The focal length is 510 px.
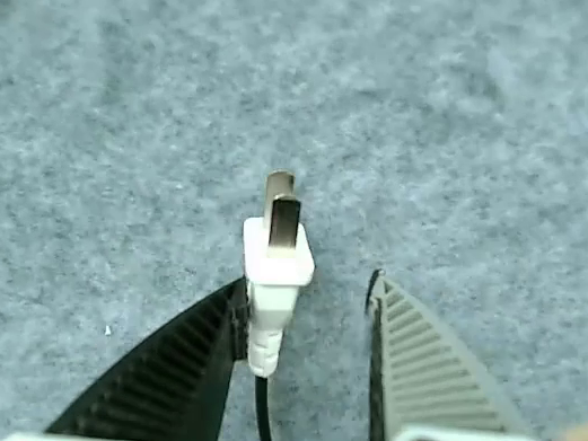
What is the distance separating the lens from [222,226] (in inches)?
4.98

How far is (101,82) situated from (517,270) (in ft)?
0.370

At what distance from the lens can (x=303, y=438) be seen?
16.0 cm

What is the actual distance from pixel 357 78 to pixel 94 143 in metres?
0.061

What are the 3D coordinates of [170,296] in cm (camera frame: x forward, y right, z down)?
(13.5, -3.3, 2.0)

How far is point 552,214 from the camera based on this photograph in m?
0.130

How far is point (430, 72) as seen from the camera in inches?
4.42

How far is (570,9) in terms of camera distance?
10.8 centimetres

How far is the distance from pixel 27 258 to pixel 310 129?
0.079m

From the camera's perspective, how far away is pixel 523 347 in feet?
0.489

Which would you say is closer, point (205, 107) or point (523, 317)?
point (205, 107)

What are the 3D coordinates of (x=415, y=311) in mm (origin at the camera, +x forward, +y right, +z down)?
(111, 26, 20)

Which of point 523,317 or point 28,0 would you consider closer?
point 28,0

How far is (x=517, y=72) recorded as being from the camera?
113 millimetres

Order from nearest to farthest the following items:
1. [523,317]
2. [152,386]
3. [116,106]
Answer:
[152,386], [116,106], [523,317]

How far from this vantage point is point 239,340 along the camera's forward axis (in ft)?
0.394

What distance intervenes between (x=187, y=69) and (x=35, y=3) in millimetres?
32
